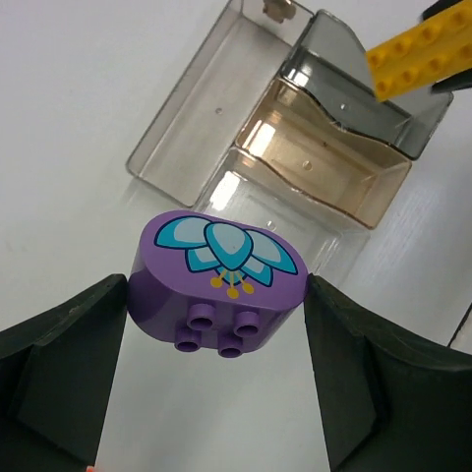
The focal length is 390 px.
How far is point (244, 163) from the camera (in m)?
0.416
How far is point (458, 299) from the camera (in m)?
0.437
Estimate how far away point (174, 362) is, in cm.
42.1
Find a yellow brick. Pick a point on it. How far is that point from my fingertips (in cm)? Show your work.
Where the fingertips would meet: at (213, 283), depth ≈ 14.9 cm
Yellow brick: at (454, 41), depth ≈ 19.1 cm
Forward = object depth − fingertip depth = 19.1 − 14.9 = 4.2 cm
Right of the fingertips ≈ 11.9 cm
Down from the fingertips ≈ -11.7 cm
Total distance = √(forward² + right² + down²) = √(4.2² + 11.9² + (-11.7)²) = 17.2 cm
